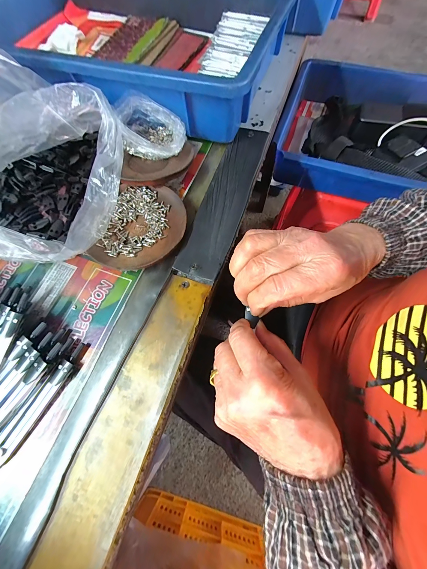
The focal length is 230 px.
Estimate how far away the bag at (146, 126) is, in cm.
28.3
